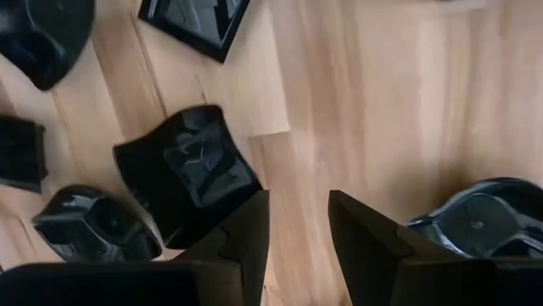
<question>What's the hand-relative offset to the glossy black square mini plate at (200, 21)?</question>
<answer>Left 59mm, up 73mm, forward 94mm</answer>
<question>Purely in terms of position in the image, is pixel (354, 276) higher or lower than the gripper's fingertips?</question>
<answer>Lower</answer>
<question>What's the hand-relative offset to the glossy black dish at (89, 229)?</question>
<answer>Left 173mm, down 88mm, forward 101mm</answer>
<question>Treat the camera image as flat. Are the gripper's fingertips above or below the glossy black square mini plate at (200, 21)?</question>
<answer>Below</answer>
